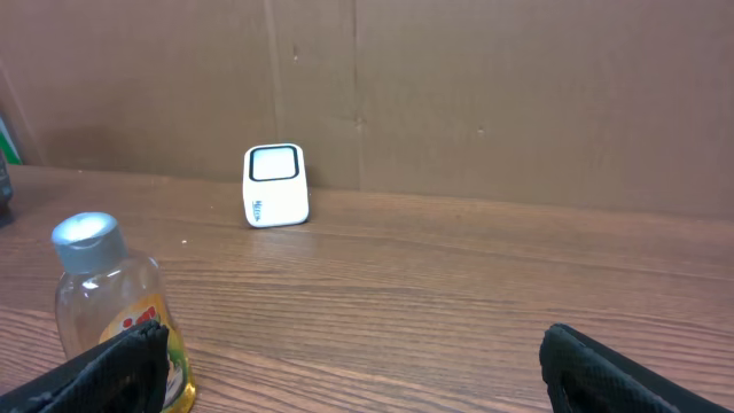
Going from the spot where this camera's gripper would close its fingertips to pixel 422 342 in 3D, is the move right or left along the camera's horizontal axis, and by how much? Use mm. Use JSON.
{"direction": "right", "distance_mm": 54}

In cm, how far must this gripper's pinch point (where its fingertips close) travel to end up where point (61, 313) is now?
22.0

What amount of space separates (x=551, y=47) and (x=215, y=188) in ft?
1.918

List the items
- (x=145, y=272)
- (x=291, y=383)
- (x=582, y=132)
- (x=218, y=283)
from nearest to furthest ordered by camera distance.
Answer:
(x=145, y=272), (x=291, y=383), (x=218, y=283), (x=582, y=132)

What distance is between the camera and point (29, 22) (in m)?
0.690

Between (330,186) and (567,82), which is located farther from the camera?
(330,186)

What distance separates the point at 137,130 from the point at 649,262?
86.9 centimetres

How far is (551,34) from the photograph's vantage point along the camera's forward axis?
494mm

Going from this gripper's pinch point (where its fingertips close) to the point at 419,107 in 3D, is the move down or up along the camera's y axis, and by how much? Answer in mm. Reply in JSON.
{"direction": "up", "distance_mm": 186}

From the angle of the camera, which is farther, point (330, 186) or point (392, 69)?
point (330, 186)

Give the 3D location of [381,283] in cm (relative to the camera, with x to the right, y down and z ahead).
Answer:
(2.0, 8.8, 41.5)

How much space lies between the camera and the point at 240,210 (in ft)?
1.939

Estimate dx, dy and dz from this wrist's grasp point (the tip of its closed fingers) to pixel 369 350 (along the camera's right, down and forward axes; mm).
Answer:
(6, 94, 235)

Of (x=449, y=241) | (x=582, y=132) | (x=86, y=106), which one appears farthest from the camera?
(x=86, y=106)

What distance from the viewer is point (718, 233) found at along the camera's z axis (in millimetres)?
499

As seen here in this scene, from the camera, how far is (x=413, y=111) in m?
0.582

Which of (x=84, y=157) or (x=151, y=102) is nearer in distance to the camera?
(x=151, y=102)

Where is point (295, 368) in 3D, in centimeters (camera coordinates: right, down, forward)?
(-5.8, 13.8, 31.3)

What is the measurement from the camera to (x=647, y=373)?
6.8cm

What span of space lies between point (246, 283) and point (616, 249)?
18.02 inches

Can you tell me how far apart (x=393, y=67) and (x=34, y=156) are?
83.6 centimetres

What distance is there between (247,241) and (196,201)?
0.601 ft

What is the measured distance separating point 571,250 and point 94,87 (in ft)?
2.859

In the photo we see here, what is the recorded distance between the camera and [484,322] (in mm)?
358

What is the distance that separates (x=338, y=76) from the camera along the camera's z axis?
587 mm

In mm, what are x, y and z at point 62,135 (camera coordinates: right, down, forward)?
(-641, -147, 784)

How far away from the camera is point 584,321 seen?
1.165 ft
